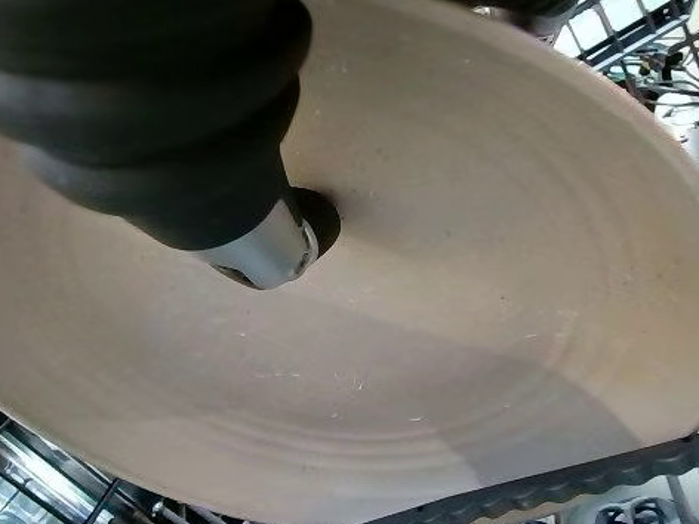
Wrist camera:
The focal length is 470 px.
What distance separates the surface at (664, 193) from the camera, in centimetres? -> about 9.5 centimeters
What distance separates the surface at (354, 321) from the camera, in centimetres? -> about 16.9 centimeters
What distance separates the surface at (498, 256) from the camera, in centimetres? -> about 13.7 centimeters
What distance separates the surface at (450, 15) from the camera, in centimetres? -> about 6.9 centimeters
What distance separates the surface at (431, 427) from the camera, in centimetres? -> about 19.0 centimeters
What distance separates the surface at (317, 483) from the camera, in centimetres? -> about 21.0 centimeters
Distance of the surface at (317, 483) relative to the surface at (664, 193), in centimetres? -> about 18.0 centimeters
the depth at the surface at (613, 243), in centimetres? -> about 11.8 centimeters
